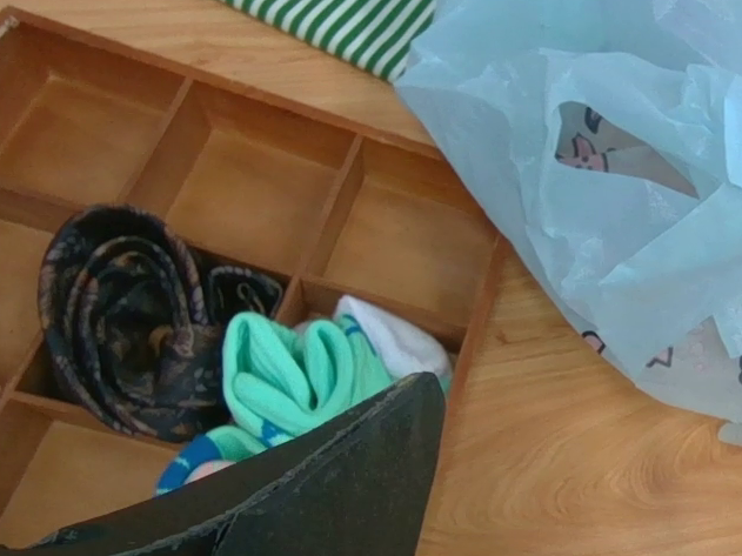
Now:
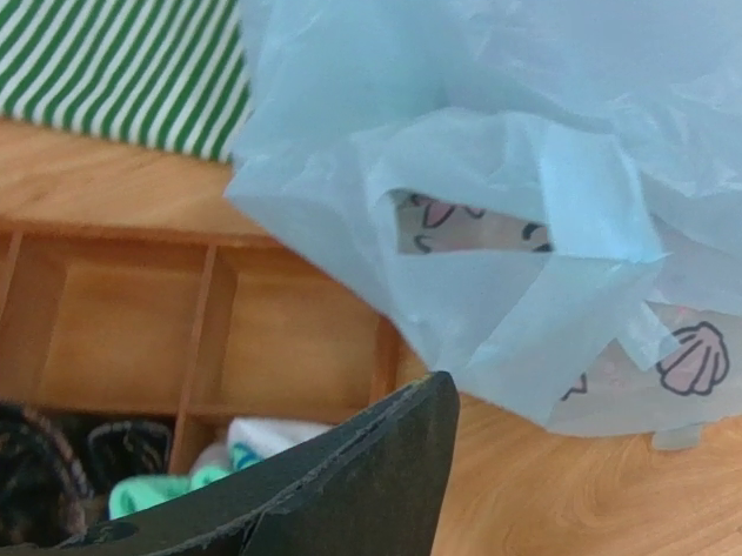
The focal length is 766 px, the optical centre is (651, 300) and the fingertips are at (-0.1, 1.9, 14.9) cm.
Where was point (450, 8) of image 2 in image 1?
out of view
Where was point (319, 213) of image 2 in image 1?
[486, 115]
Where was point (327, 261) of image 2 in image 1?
[470, 169]
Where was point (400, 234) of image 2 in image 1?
[558, 151]
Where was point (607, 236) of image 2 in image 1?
out of view
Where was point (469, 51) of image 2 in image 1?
[653, 11]
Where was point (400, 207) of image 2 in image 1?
[563, 128]
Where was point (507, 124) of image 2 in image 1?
[688, 72]
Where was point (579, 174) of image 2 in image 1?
out of view
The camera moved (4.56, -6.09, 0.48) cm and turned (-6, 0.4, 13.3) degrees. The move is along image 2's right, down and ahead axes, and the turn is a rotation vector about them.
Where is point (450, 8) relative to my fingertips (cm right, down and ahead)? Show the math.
In image 1: out of view, so can't triangulate
Depth ≈ 34.0 cm
Right of the camera = (x - centre x) × depth / focal length = (450 - 651) × 34.0 / 766 = -8.9 cm
Down from the camera = (y - centre y) × depth / focal length = (8 - 300) × 34.0 / 766 = -13.0 cm
From the fingertips = (right, down, depth) - fingertips = (-8.9, -13.0, 34.0) - (-0.1, 1.9, 14.9) = (-8.8, -14.9, 19.1) cm
Would closing now pinch that exact spot? no
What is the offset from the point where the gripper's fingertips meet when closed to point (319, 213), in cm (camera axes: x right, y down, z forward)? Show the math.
In image 1: (486, 115)
Lens distortion: small
Without the rotation = (486, 115) rotated by (6, -0.4, -13.3) degrees = (427, 73)
Disparity in y = 73 - 213 = -140 px
Pixels from centre = 73 - 300 = -227 px
Depth = (focal length × move down - pixels from centre × move ahead) / disparity = (766 × (-6.09) - (-227) × 0.48) / (-140) = (-4664.94 - (-108.96)) / (-140) = -4555.98 / (-140) = 32.5 cm
Right of the camera = (x - centre x) × depth / focal length = (319 - 651) × 32.5 / 766 = -14.1 cm
Down from the camera = (y - centre y) × depth / focal length = (213 - 300) × 32.5 / 766 = -3.7 cm
From the fingertips = (right, down, depth) - fingertips = (-14.1, -3.7, 32.5) - (-0.1, 1.9, 14.9) = (-14.0, -5.6, 17.6) cm
Would closing now pinch that exact spot? no
